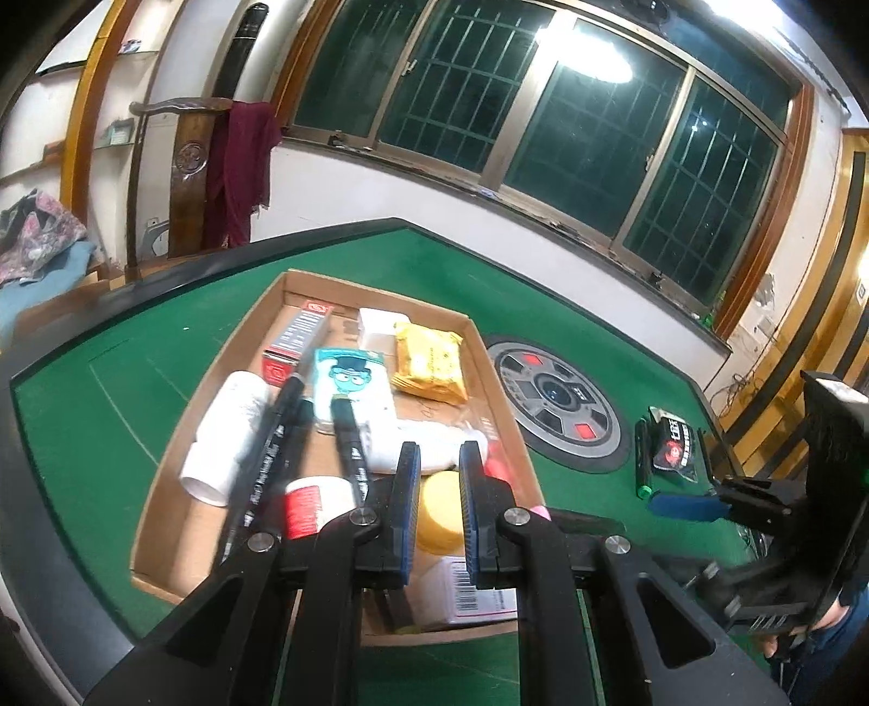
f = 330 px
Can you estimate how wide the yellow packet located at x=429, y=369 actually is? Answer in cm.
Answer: Maybe 5.0 centimetres.
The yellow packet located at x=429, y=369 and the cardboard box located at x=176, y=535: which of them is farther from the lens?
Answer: The yellow packet is farther.
